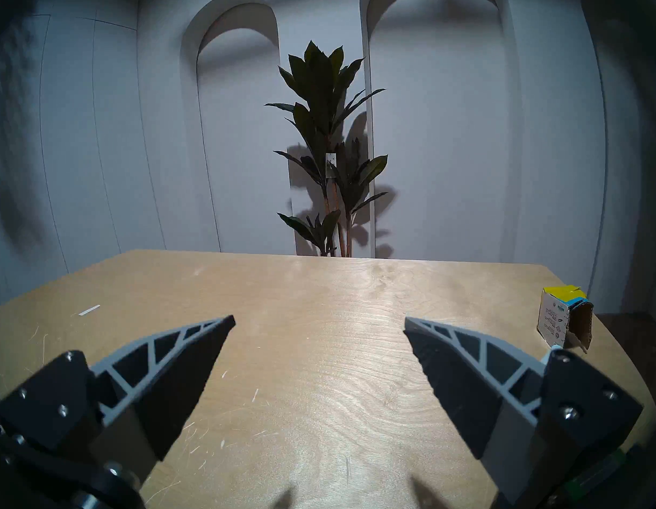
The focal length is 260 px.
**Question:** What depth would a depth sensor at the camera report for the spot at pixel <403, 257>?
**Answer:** about 1.74 m

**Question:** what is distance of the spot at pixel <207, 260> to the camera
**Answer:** about 0.67 m

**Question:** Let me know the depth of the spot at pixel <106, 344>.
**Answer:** about 0.33 m

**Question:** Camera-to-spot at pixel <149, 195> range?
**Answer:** about 1.90 m

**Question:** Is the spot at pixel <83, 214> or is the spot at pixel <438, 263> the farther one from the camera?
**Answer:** the spot at pixel <83, 214>

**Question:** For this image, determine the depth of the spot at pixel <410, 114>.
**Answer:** about 1.46 m

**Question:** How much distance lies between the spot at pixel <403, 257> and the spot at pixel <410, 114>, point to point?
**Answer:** about 0.89 m

